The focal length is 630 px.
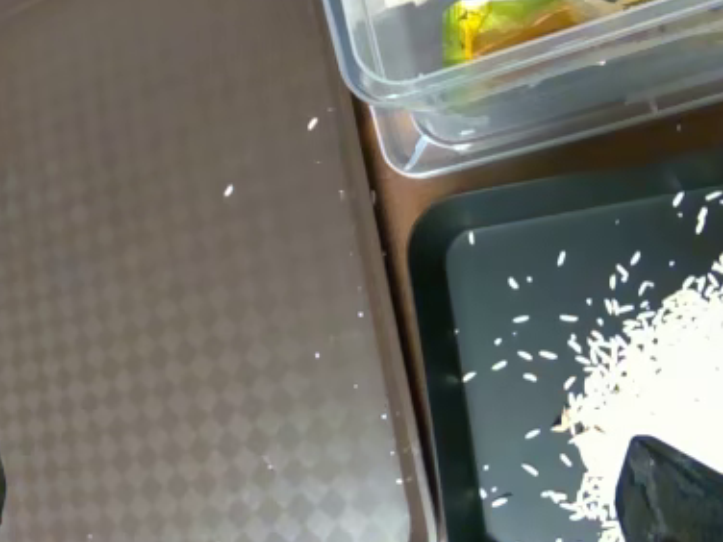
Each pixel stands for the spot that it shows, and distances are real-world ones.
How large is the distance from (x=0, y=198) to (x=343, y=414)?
0.27m

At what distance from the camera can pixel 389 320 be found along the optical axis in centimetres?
30.5

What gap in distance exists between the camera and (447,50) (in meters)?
0.29

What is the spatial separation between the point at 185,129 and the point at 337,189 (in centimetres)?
10.1

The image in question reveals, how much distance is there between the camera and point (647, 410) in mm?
271

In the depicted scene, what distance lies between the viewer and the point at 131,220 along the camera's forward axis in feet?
1.17

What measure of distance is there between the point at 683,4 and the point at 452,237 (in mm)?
135

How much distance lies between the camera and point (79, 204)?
14.47 inches

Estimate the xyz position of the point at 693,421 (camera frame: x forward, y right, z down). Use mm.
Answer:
(265, 133, 61)

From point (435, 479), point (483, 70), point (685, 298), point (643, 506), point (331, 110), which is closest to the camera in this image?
point (643, 506)

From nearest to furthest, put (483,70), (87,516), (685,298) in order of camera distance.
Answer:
(483,70), (685,298), (87,516)

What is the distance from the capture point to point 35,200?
378 mm

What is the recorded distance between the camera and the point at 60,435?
14.18 inches

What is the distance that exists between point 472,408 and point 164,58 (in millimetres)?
260

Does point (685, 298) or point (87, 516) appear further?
point (87, 516)

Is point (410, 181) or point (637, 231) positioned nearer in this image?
point (637, 231)

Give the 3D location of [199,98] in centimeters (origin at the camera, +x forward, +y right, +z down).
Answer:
(34.8, -9.3, -9.9)

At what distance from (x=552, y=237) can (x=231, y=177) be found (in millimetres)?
168

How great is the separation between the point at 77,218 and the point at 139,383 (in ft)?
0.36

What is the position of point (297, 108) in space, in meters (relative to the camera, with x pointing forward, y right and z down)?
(0.330, -0.035, -0.087)

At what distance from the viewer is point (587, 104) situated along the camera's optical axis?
282mm

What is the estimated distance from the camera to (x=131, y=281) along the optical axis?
1.158ft

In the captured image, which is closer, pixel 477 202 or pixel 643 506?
pixel 643 506
